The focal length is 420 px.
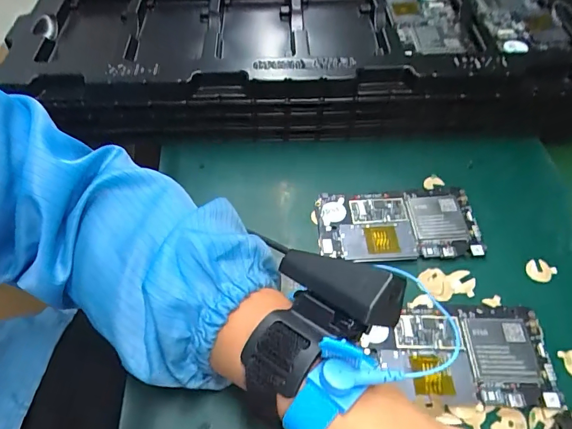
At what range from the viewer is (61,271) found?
270 millimetres

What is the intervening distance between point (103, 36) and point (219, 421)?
1.236 feet

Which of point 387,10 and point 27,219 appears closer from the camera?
point 27,219

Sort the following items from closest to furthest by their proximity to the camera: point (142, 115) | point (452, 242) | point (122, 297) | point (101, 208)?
point (122, 297) < point (101, 208) < point (452, 242) < point (142, 115)

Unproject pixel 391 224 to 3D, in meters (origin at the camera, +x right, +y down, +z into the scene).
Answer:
(0.086, 0.008, 0.355)

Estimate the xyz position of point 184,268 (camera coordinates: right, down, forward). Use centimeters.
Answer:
(-5.8, 3.1, 23.9)

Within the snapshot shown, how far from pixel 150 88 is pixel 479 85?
0.917 ft

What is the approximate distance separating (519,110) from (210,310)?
0.321 m

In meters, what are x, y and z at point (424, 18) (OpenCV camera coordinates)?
(0.137, -0.194, 0.432)

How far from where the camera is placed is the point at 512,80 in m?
0.371

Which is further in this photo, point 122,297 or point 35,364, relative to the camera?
point 35,364

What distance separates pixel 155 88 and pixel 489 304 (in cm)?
31.5

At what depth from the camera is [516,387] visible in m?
0.281

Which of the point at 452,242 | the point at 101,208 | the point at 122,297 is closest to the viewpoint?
the point at 122,297

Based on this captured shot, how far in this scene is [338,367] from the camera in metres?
0.203

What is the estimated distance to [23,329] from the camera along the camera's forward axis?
0.420 meters

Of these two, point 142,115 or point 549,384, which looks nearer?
point 549,384

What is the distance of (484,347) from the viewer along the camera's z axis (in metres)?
0.293

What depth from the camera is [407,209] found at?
0.360 m

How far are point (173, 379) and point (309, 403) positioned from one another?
88mm

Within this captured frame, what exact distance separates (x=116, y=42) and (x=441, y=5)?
33.6 centimetres

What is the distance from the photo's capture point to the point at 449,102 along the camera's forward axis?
1.250ft

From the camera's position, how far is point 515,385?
0.281m
